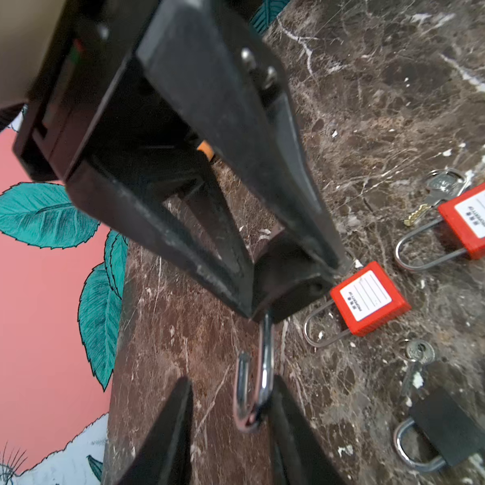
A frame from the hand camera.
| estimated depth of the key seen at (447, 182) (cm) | 22 |
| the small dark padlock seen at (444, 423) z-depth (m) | 0.17 |
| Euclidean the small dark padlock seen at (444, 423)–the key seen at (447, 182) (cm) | 16 |
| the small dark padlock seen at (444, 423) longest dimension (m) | 0.05 |
